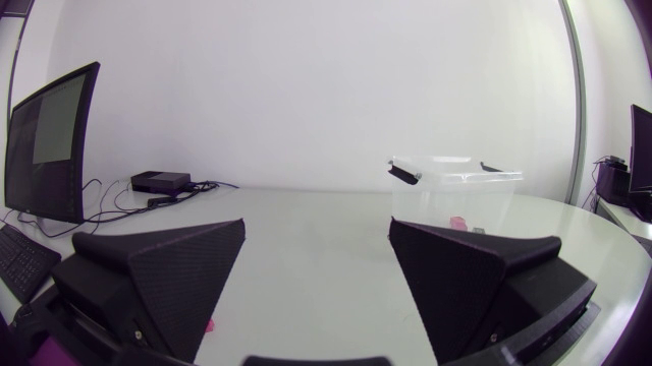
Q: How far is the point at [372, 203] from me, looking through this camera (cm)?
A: 69.5
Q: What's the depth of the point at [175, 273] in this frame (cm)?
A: 5.2
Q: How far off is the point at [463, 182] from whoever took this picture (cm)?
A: 31.5
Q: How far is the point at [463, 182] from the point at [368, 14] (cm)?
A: 67.6
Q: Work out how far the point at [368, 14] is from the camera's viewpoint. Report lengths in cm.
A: 68.2
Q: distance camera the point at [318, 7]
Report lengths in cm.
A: 68.6
